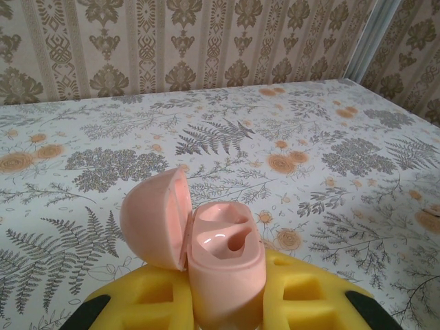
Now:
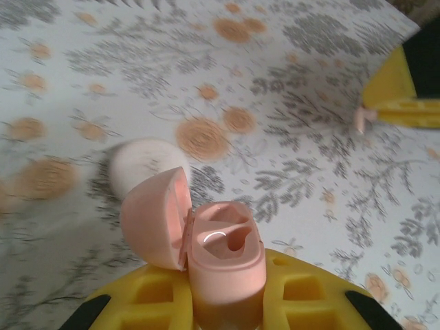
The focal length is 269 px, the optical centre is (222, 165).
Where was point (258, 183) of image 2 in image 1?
hidden
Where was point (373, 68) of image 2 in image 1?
[406, 183]
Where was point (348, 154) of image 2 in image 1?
[383, 267]
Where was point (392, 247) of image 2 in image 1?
out of view
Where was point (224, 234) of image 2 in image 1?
moved
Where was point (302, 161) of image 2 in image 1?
[341, 273]
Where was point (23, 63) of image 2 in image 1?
hidden
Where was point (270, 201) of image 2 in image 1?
hidden
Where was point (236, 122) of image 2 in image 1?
[287, 241]
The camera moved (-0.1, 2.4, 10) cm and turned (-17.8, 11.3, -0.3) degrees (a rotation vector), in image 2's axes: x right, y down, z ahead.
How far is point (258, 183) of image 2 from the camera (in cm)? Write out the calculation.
In image 1: hidden, so can't triangulate
Depth ≈ 20.1 cm
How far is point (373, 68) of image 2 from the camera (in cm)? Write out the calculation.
In image 1: (406, 183)
Lens distortion: small
Without the rotation = (406, 183) rotated by (17.8, -11.3, 0.3) degrees = (340, 101)
Parallax in x = 340 − 373 = -33 px
Pixels from centre = 340 − 222 = 118 px
Depth = (focal length × move right − pixels from centre × move ahead) ÷ parallax = (269 × (-0.1) − 118 × 10) ÷ (-33) = (-26.9 − 1180) ÷ (-33) = -1206.9 ÷ (-33) = 36.6 cm
